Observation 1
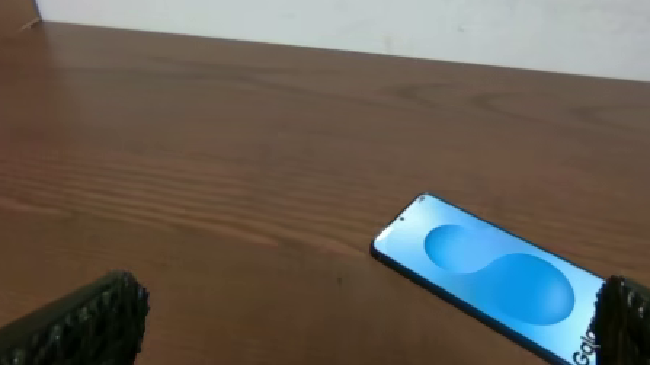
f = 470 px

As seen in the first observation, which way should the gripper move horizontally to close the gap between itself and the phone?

Right

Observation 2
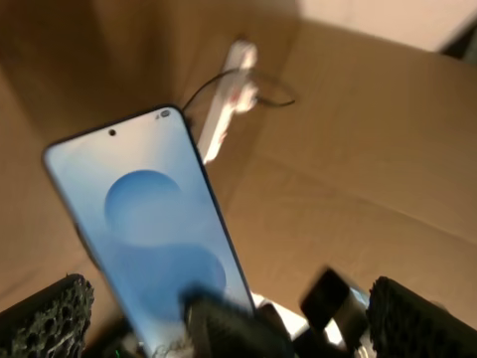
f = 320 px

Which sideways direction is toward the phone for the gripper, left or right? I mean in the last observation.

Left

